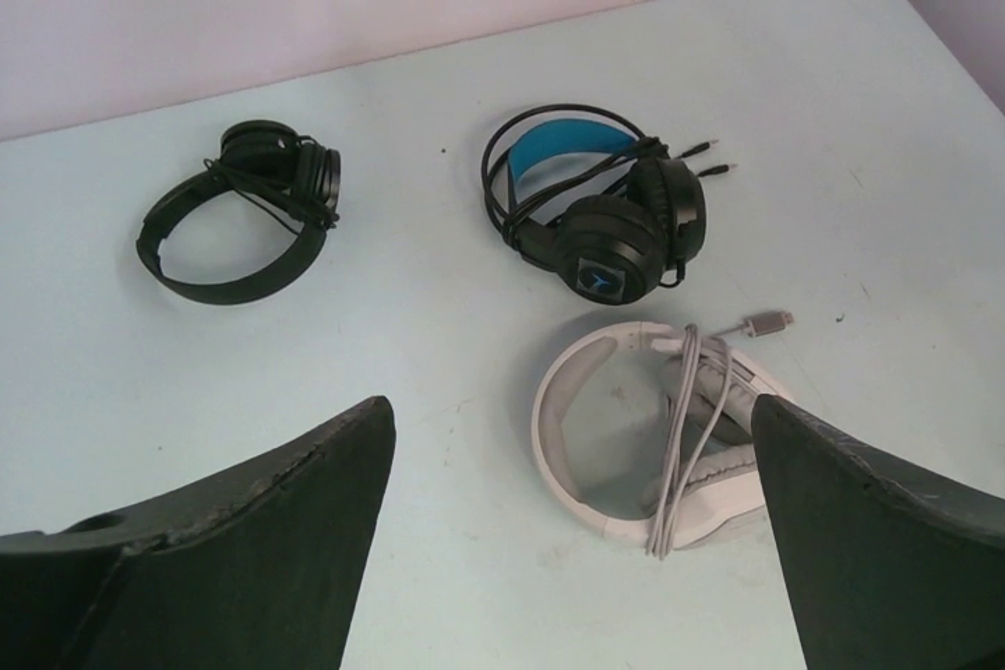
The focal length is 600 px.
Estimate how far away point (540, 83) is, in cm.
65.4
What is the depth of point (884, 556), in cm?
8.5
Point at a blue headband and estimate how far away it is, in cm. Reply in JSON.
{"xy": [564, 136], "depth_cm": 58.7}
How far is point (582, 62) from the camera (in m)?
0.67
